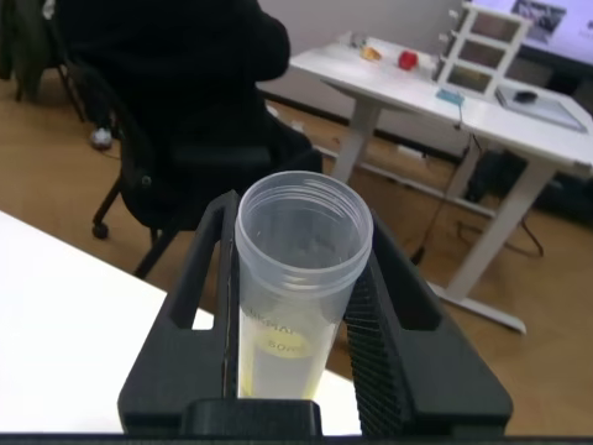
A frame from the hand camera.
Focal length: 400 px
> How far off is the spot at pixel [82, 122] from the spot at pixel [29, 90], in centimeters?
About 32 cm.
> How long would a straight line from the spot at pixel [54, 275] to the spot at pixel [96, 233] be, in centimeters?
About 117 cm.
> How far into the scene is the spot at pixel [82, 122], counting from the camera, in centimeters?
About 213 cm.
